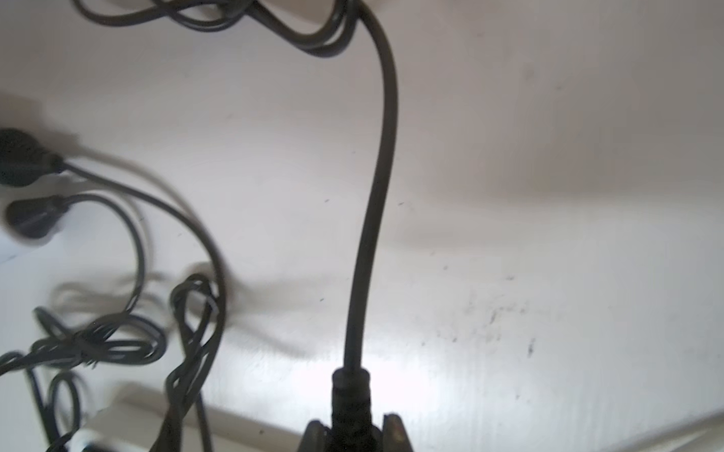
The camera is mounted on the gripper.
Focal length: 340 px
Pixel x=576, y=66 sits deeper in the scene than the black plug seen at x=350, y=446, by 2.9 inches.
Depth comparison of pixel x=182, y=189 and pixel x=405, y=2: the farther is pixel x=182, y=189.
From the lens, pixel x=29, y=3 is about 7.9 inches away.
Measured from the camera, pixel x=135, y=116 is 7.7 inches away.
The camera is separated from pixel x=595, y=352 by 6.5 inches.
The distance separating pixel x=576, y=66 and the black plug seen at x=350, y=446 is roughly 6.5 inches.
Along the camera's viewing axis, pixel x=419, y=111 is 6.6 inches out.
